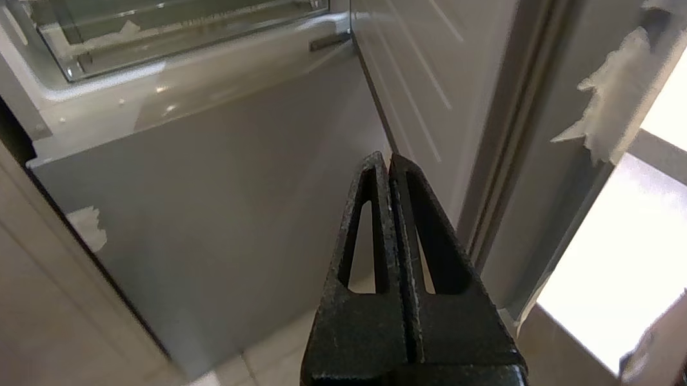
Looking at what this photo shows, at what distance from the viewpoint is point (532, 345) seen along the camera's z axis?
114.0 centimetres

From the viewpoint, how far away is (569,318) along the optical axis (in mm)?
1184

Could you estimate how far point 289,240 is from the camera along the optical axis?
0.97 meters

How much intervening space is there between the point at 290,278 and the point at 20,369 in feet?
1.93

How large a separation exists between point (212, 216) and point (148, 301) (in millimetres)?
226

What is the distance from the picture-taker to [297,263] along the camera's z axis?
104.2 cm

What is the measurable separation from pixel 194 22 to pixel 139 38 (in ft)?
0.28

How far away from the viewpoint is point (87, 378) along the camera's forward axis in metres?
1.01

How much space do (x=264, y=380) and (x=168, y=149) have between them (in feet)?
2.42

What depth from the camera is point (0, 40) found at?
20.57 inches

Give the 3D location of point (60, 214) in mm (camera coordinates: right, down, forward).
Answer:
(-485, 37, 722)

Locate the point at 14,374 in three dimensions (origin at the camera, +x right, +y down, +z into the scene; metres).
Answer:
(-0.683, 0.376, 0.887)

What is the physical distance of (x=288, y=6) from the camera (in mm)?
718

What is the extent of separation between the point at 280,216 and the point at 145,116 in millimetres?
355

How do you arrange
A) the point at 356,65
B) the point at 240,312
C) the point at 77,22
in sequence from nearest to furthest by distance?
the point at 77,22 → the point at 356,65 → the point at 240,312

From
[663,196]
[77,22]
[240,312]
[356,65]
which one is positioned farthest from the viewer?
[663,196]

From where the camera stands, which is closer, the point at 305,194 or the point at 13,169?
the point at 13,169

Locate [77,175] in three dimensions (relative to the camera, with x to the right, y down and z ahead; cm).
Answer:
(-38.4, -2.5, 60.6)

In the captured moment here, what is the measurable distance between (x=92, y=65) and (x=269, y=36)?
275 millimetres

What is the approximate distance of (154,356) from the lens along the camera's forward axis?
1.10 m

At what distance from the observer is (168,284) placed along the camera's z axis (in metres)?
0.84

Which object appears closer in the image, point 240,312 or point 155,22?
point 155,22

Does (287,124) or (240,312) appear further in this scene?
(240,312)
